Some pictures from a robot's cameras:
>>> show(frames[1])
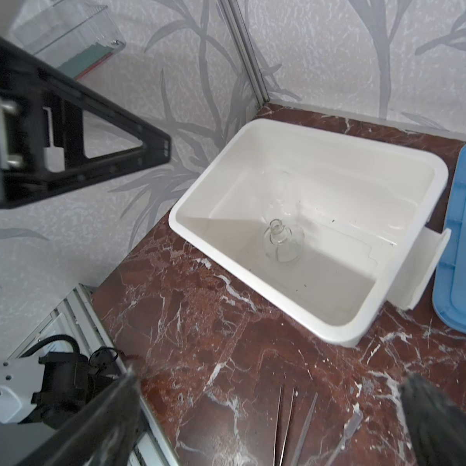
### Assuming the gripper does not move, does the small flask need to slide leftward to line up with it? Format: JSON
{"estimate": true}

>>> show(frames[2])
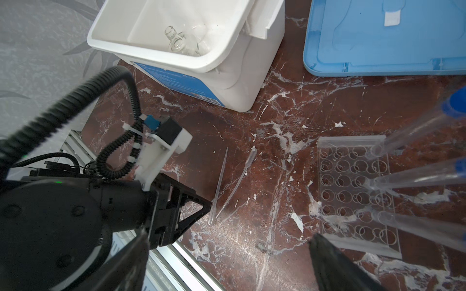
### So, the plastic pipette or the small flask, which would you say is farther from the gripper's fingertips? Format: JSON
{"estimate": "small flask"}

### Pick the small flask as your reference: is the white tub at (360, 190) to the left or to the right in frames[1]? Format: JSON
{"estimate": "right"}

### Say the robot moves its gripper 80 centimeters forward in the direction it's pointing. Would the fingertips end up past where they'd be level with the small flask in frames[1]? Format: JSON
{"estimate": true}

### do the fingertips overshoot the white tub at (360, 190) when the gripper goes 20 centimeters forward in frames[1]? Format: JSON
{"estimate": false}

